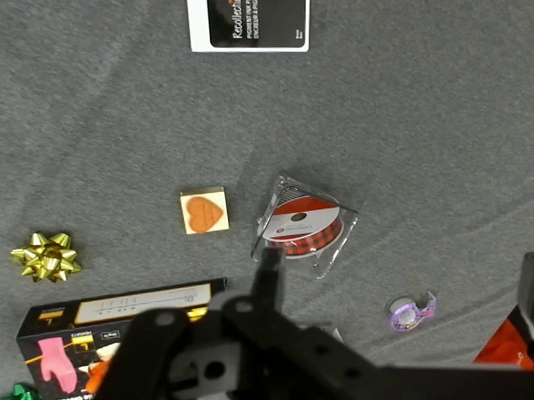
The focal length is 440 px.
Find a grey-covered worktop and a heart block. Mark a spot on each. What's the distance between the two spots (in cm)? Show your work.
Grey-covered worktop: pixel (451, 119), depth: about 58.1 cm
Heart block: pixel (204, 215), depth: about 53.0 cm
Gap in the image plane: about 33.5 cm
Depth gap = 58.1 - 53.0 = 5.1 cm
Distance = sqrt(gap in the image plane^2 + depth gap^2) = sqrt(33.5^2 + 5.1^2) = 33.9 cm
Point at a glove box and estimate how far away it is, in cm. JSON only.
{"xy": [90, 329], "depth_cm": 53.9}
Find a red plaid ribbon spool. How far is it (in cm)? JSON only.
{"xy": [305, 222], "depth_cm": 50.6}
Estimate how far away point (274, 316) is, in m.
0.112
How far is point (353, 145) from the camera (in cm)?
56.3
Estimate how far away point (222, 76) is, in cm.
48.4
